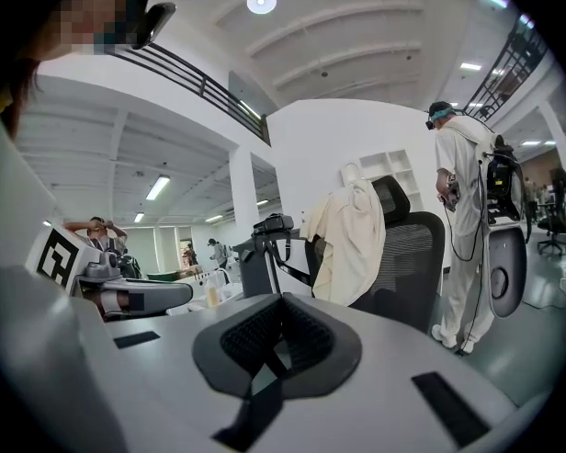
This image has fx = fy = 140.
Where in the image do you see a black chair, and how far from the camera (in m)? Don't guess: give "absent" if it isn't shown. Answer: (409, 257), 0.34 m
